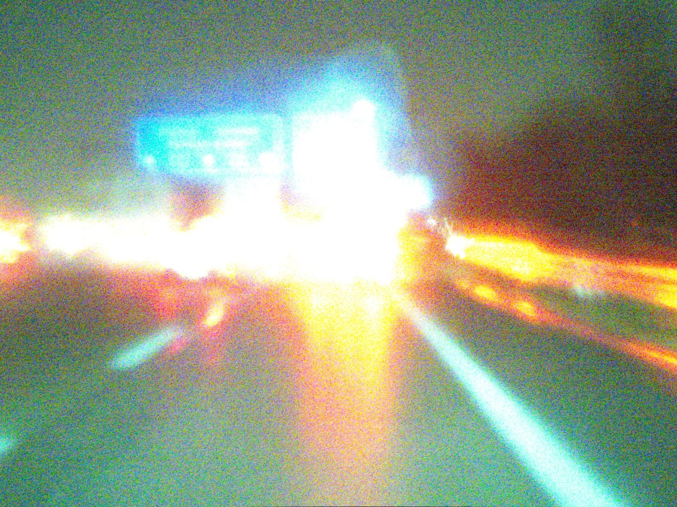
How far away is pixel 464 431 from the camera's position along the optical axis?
34.9ft

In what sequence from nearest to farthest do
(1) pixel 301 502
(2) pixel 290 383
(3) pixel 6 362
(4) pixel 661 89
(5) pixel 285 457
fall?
(1) pixel 301 502 → (5) pixel 285 457 → (2) pixel 290 383 → (3) pixel 6 362 → (4) pixel 661 89

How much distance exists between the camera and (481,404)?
1222 centimetres

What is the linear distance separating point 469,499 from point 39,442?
3.63 m

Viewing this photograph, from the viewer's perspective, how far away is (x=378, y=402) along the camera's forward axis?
12.4 metres

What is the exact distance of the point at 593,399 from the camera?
13.0m

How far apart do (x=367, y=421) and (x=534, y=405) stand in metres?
1.44

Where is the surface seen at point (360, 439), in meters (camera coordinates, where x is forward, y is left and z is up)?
(10.37, -0.16, -1.32)

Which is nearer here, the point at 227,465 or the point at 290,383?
the point at 227,465

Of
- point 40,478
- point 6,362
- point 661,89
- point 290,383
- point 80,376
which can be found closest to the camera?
point 40,478

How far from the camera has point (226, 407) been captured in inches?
474

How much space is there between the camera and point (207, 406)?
1249 cm

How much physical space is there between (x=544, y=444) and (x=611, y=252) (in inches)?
1110

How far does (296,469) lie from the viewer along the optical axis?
9.20 m

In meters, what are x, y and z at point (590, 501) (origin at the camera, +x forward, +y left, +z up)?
(8.18, -1.42, -1.40)

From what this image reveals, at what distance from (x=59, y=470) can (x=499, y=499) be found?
281 centimetres

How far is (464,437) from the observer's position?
1066cm

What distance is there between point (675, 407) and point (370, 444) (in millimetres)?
3581

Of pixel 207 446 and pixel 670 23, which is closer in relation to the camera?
pixel 207 446

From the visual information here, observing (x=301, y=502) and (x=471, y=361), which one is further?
(x=471, y=361)

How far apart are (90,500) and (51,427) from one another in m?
3.02

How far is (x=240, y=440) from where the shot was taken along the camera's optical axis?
1054cm

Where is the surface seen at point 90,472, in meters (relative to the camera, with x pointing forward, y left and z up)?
(9.01, 1.54, -1.35)
